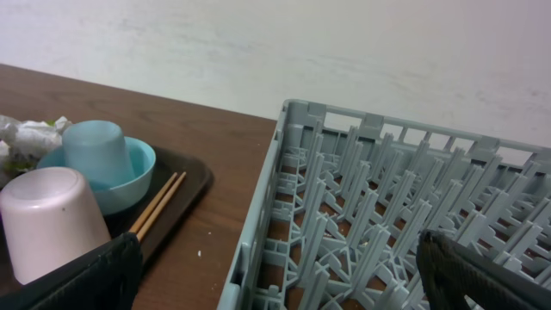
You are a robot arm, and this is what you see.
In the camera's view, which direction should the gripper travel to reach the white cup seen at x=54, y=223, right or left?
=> left
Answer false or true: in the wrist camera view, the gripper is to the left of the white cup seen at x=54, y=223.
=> false
